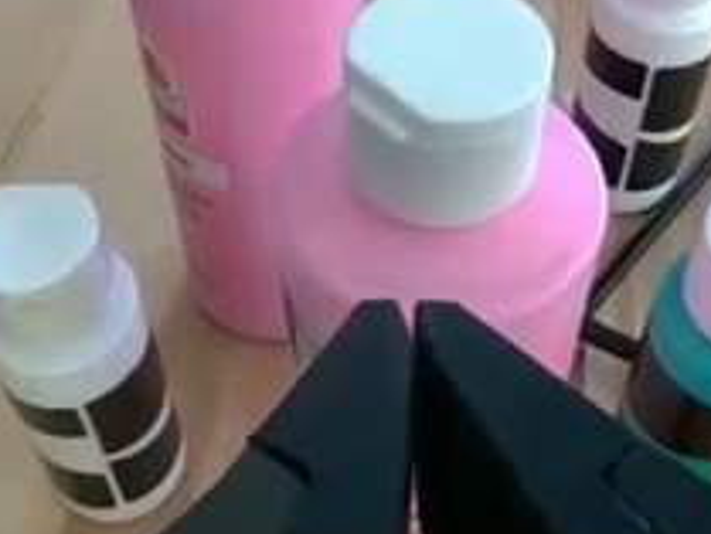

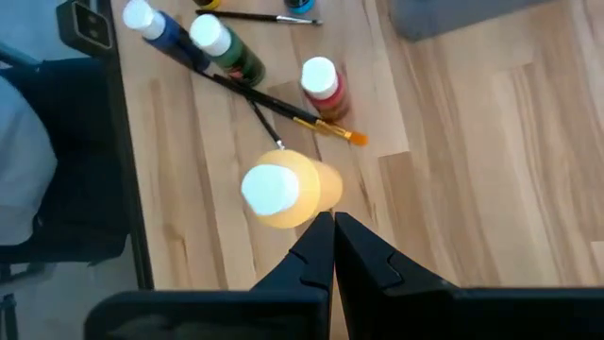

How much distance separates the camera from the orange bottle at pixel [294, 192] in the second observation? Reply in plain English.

I'd say 6.7 inches.

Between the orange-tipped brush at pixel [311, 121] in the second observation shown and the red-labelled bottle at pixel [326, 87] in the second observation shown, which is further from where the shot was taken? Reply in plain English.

The orange-tipped brush.

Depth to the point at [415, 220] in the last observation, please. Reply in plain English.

About 11.9 inches.

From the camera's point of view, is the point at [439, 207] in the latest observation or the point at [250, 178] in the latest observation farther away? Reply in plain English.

The point at [439, 207] in the latest observation is farther.

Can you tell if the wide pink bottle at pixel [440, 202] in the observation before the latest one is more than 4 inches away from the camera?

yes

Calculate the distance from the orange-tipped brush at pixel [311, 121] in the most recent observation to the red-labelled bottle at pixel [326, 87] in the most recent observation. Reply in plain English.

I get 3.9 inches.

